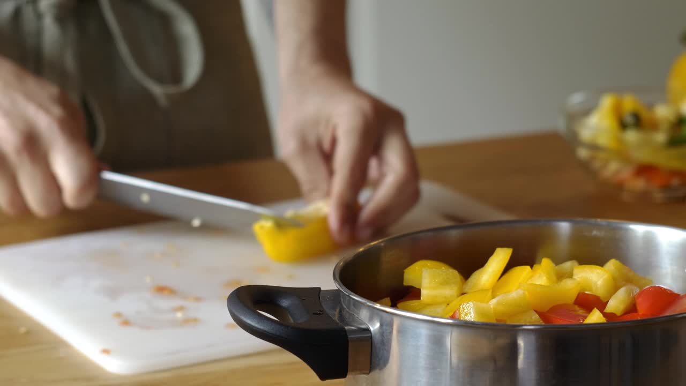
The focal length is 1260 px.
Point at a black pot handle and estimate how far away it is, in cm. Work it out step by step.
Pixel: (293, 325)
Endpoints: (236, 289), (347, 359)
Span in the image = sqrt((347 - 236)^2 + (359 - 289)^2) = 131 px
Real span: about 7.1 cm
Distance = focal length * real span / span in the image = 1260 * 7.1 / 131 = 68.3 cm
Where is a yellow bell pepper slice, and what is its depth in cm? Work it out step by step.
Pixel: (296, 236)
Endpoints: (259, 242), (328, 230)
Span in the image = sqrt((328 - 259)^2 + (242 - 230)^2) = 70 px
Real span: about 5.7 cm
Distance = focal length * real span / span in the image = 1260 * 5.7 / 70 = 102.6 cm
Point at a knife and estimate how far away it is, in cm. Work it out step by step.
Pixel: (184, 203)
Endpoints: (99, 185), (303, 225)
Span in the image = sqrt((303 - 99)^2 + (225 - 185)^2) = 208 px
Real span: about 17.4 cm
Distance = focal length * real span / span in the image = 1260 * 17.4 / 208 = 105.4 cm
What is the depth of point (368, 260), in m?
0.738
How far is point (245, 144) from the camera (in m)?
1.409
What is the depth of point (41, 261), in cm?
101.8
